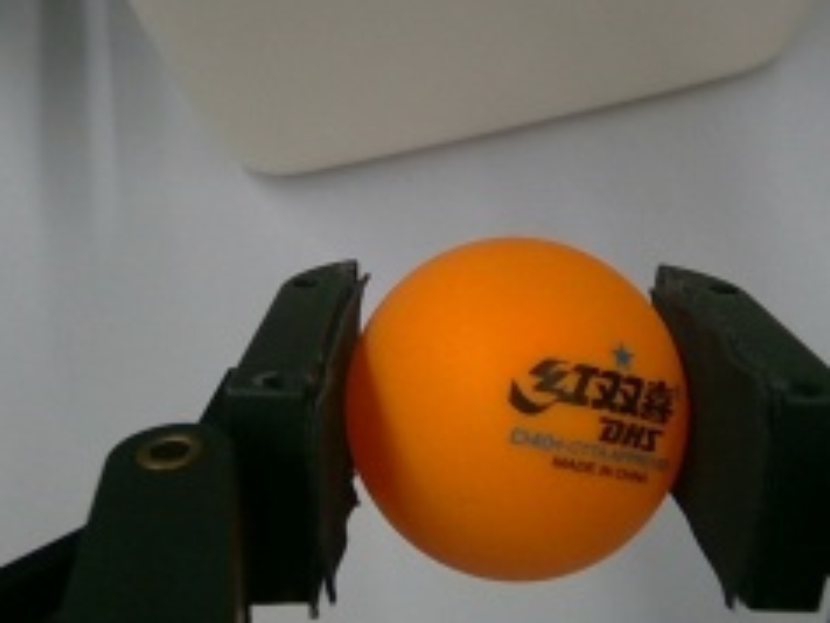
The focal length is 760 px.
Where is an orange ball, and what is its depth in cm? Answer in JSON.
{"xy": [516, 407], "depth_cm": 6.3}
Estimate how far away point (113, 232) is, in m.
0.297
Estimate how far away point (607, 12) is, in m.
0.248
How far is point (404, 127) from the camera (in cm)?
28.1
